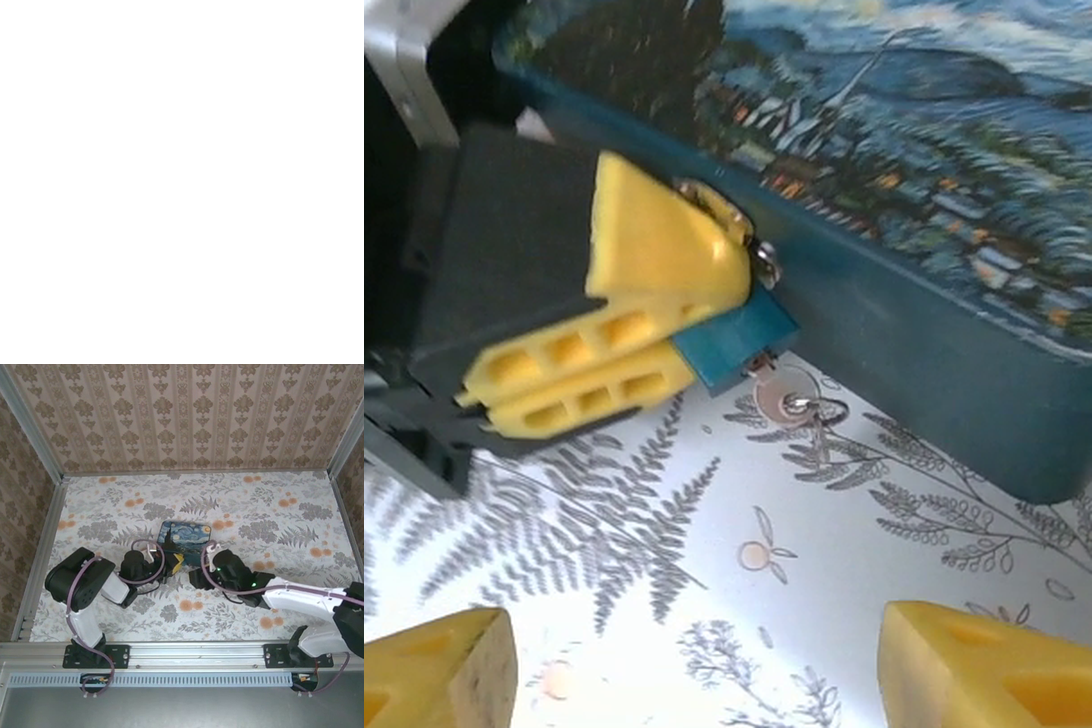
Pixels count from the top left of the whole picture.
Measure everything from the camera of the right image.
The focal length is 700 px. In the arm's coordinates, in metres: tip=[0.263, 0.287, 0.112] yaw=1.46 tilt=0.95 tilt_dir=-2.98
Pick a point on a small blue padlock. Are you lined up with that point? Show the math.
Small blue padlock: pixel (741, 344)
Going straight down, the gripper lands at: (833, 672)
Gap right in the image ~ -0.002 m
Gap up in the image ~ 0.061 m
Image right, in the arm's axes = (cos(yaw), sin(yaw)) = (cos(1.46), sin(1.46)) = (0.111, 0.994)
Image up, in the arm's axes = (-sin(yaw), cos(yaw)) = (-0.994, 0.111)
Move = gap right * image right + gap up * image up = -0.002 * (0.111, 0.994) + 0.061 * (-0.994, 0.111) = (-0.061, 0.005) m
Target = tip + move = (0.263, 0.287) + (-0.061, 0.005) = (0.202, 0.292) m
Distance to move = sqrt((-0.061)**2 + 0.005**2) = 0.061 m
Lined up (within 0.02 m)? 0.061 >= 0.02, so no
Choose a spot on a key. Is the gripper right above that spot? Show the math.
Key: pixel (785, 401)
Going straight down, the gripper lands at: (833, 672)
Gap right in the image ~ -0.006 m
Gap up in the image ~ 0.075 m
Image right, in the arm's axes = (cos(yaw), sin(yaw)) = (cos(1.46), sin(1.46)) = (0.111, 0.994)
Image up, in the arm's axes = (-sin(yaw), cos(yaw)) = (-0.994, 0.111)
Move = gap right * image right + gap up * image up = -0.006 * (0.111, 0.994) + 0.075 * (-0.994, 0.111) = (-0.075, 0.002) m
Target = tip + move = (0.263, 0.287) + (-0.075, 0.002) = (0.188, 0.289) m
Distance to move = sqrt((-0.075)**2 + 0.002**2) = 0.075 m
Lined up (within 0.02 m)? 0.075 >= 0.02, so no
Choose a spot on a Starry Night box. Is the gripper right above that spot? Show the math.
Starry Night box: pixel (971, 176)
Going straight down, the gripper lands at: (833, 672)
Gap right in the image ~ 0.048 m
Gap up in the image ~ 0.074 m
Image right, in the arm's axes = (cos(yaw), sin(yaw)) = (cos(1.46), sin(1.46)) = (0.111, 0.994)
Image up, in the arm's axes = (-sin(yaw), cos(yaw)) = (-0.994, 0.111)
Move = gap right * image right + gap up * image up = 0.048 * (0.111, 0.994) + 0.074 * (-0.994, 0.111) = (-0.068, 0.056) m
Target = tip + move = (0.263, 0.287) + (-0.068, 0.056) = (0.195, 0.343) m
Distance to move = sqrt((-0.068)**2 + 0.056**2) = 0.088 m
Lined up (within 0.02 m)? 0.088 >= 0.02, so no
